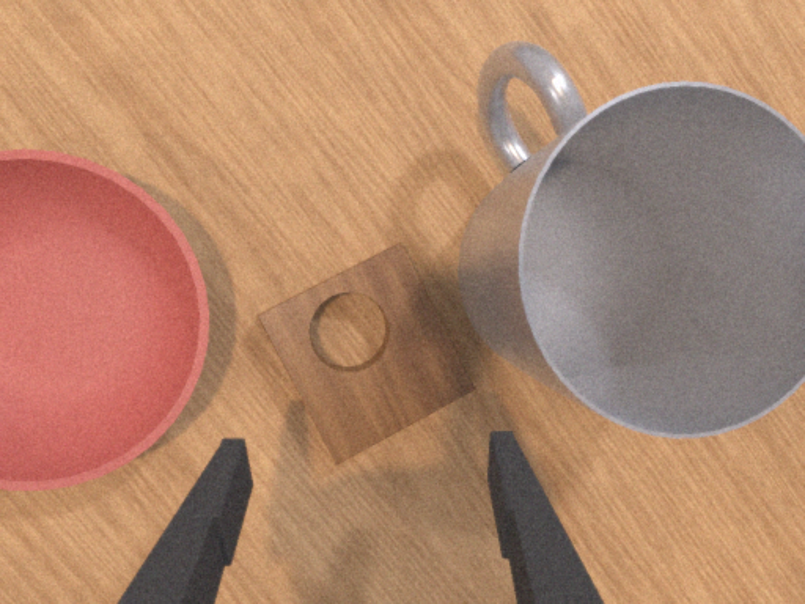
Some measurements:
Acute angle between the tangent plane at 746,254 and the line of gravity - 2°
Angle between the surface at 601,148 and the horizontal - 87°
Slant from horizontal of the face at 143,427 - 60°
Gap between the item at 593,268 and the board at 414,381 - 1 cm
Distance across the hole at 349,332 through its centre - 3 cm
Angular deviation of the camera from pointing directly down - 8°
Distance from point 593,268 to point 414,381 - 8 cm
